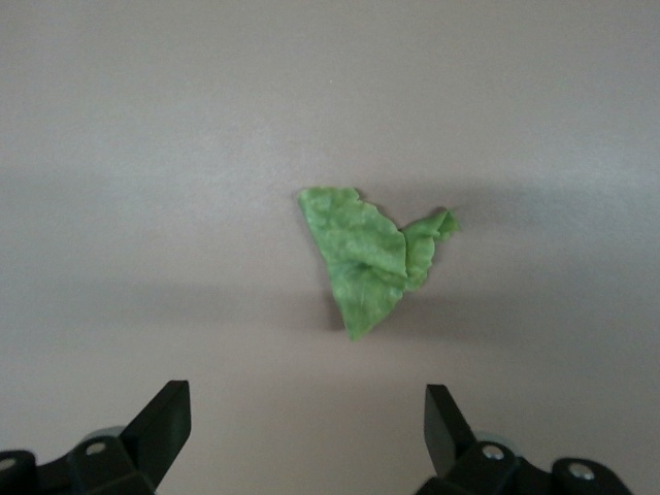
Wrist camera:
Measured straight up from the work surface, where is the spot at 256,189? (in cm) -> 0.0cm
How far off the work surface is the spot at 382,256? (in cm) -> 1.7cm
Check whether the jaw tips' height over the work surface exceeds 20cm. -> no
